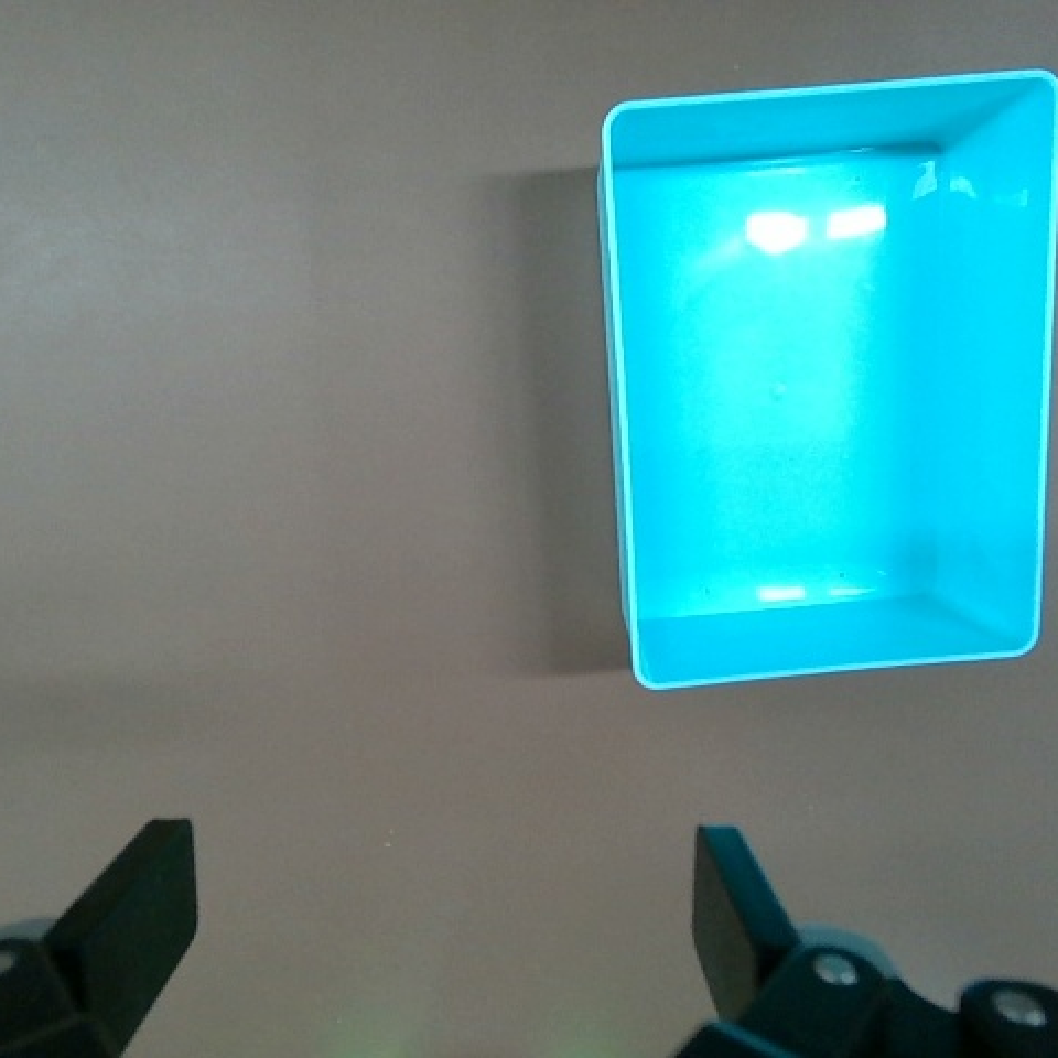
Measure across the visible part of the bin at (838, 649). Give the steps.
True size ≈ 32.7 cm
Opposite edges: (827, 86), (861, 669)
Size in pixels = √((861 − 827)² + (669 − 86)²) = 584 px
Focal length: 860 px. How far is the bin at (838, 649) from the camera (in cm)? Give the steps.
Distance from the camera = focal length × true size ÷ size in pixels = 860 × 32.7 ÷ 584 = 48.2 cm
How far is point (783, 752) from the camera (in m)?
0.625
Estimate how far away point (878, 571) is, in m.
0.602
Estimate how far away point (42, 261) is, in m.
0.543
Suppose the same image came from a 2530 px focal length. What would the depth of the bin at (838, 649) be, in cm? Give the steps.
Distance from the camera = focal length × true size ÷ size in pixels = 2530 × 32.7 ÷ 584 = 141.7 cm
